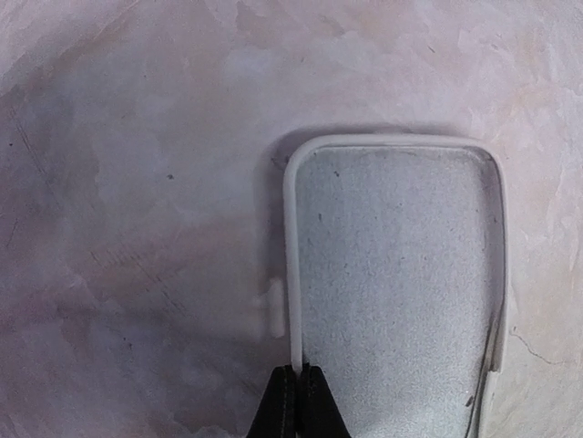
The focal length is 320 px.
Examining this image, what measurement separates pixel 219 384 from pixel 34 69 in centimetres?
13.8

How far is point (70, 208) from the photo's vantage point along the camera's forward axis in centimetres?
9.1

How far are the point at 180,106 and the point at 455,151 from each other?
96 millimetres

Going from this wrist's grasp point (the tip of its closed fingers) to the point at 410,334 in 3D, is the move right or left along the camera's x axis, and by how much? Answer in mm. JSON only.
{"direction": "right", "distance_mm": 39}

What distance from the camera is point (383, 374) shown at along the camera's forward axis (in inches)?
3.94

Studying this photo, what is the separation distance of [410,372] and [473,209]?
0.063 meters

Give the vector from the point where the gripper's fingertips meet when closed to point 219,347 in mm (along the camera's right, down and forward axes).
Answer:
(-25, -10, 2)

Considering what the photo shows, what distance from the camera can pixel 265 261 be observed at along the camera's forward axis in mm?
98

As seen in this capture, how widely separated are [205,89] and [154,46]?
0.088 feet

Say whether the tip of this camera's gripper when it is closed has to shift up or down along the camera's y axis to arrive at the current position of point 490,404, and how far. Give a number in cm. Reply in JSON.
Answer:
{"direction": "down", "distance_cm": 3.1}

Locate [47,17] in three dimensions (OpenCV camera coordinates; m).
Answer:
(-0.103, -0.085, 0.088)

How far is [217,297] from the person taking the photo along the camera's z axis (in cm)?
9.6

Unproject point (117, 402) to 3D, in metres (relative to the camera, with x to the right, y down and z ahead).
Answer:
(-0.064, 0.067, 0.092)

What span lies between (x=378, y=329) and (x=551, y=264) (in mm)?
91

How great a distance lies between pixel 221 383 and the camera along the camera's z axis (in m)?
0.096

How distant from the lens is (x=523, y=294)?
4.30 inches

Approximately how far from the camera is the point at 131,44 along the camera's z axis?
93 millimetres

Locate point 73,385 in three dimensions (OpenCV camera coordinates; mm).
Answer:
(-82, 62, 90)

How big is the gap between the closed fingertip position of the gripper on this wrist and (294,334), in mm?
15

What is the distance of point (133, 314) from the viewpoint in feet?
0.306

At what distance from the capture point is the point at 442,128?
105 mm

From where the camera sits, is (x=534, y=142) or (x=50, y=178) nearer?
(x=50, y=178)
